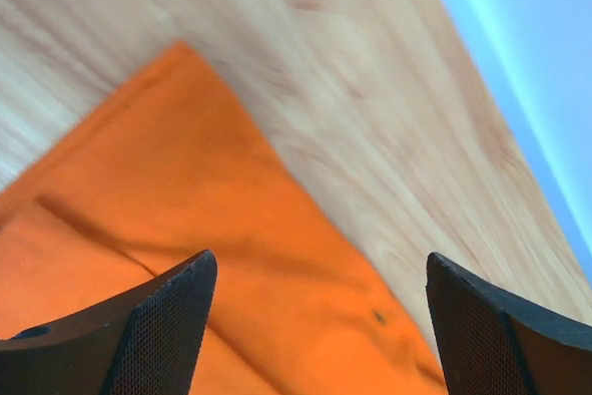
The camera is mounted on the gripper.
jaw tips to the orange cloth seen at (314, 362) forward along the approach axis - 0.014 m
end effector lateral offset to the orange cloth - Left by 0.005 m
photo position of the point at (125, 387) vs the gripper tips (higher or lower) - Lower
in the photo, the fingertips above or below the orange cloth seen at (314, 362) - Above
